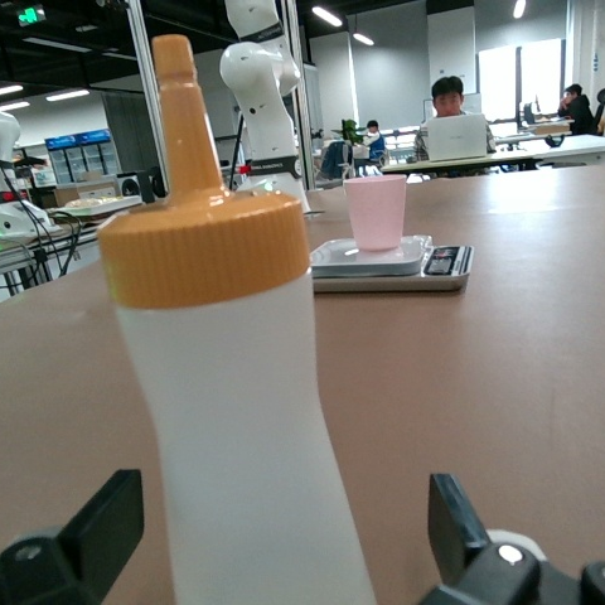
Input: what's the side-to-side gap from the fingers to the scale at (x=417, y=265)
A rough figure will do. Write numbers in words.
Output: twelve centimetres to the right
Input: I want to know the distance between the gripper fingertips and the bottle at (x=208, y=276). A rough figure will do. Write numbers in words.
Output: nine centimetres
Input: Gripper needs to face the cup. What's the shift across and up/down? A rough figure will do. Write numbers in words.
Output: eight centimetres to the right and thirteen centimetres up
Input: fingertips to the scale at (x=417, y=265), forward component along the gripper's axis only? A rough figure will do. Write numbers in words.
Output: thirty-nine centimetres
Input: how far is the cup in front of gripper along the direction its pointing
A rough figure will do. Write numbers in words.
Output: forty-one centimetres
